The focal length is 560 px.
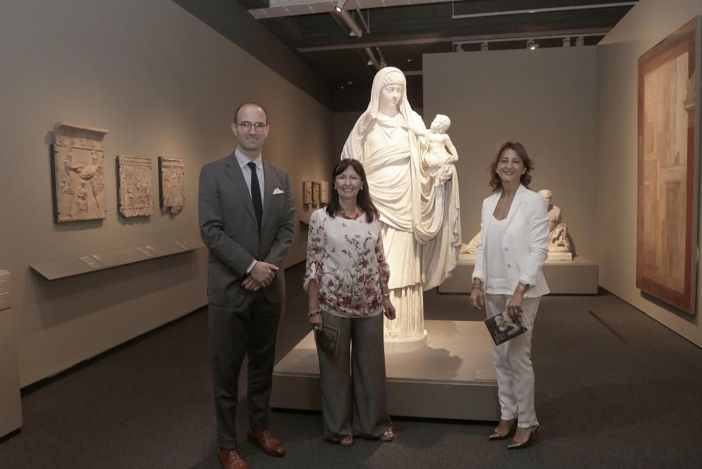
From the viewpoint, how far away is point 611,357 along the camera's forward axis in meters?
5.36

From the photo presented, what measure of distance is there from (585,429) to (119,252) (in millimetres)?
4634

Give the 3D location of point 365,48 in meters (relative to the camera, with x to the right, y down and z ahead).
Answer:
(0.32, -4.24, 12.88)

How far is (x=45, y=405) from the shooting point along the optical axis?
4.33 m

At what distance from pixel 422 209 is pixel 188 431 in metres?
2.38

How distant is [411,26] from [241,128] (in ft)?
29.8

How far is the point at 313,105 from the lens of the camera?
14.7m

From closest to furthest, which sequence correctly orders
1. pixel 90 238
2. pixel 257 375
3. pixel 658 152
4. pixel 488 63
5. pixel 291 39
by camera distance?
1. pixel 257 375
2. pixel 90 238
3. pixel 658 152
4. pixel 488 63
5. pixel 291 39

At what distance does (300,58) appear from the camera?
13.5 m

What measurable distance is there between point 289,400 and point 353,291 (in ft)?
4.04

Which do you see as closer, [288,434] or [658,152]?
[288,434]

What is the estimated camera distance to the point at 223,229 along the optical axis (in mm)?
3052

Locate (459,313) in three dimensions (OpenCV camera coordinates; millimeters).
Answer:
(1446, 1047, 7507)

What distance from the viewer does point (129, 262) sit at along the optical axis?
5867mm

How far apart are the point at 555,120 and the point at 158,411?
833 centimetres

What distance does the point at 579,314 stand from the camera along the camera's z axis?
727 cm

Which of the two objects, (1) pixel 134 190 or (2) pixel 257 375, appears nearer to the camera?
(2) pixel 257 375

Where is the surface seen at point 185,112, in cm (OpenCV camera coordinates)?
(-223, -164, 758)

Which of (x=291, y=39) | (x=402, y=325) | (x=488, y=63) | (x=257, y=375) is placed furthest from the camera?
(x=291, y=39)

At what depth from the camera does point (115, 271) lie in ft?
19.5

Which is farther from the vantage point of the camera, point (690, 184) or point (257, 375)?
point (690, 184)

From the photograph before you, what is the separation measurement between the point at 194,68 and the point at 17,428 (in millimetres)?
5441

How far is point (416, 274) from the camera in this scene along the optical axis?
179 inches
